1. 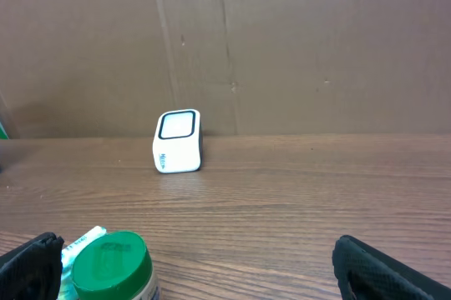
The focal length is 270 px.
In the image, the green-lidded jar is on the left.
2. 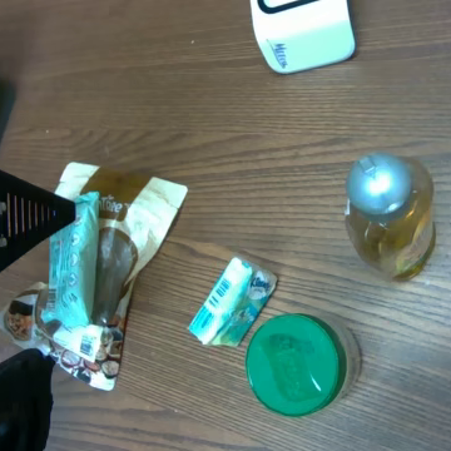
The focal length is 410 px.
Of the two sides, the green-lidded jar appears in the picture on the right.
